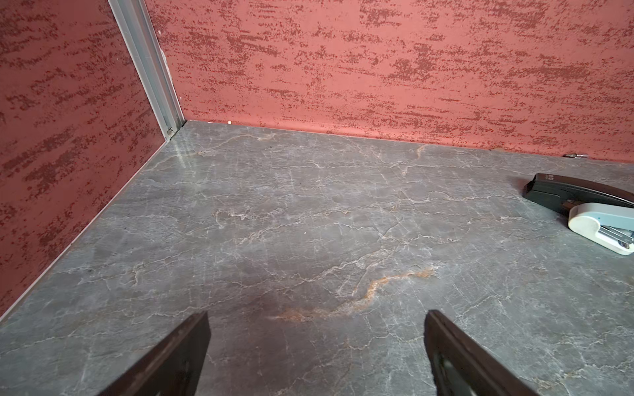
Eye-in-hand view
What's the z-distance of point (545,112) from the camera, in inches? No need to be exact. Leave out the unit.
16

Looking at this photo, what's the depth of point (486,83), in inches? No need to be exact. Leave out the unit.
15

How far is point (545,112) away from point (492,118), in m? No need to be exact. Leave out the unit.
0.09

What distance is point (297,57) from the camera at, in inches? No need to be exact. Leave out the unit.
14

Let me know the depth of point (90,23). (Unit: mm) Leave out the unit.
285

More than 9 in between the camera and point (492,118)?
yes

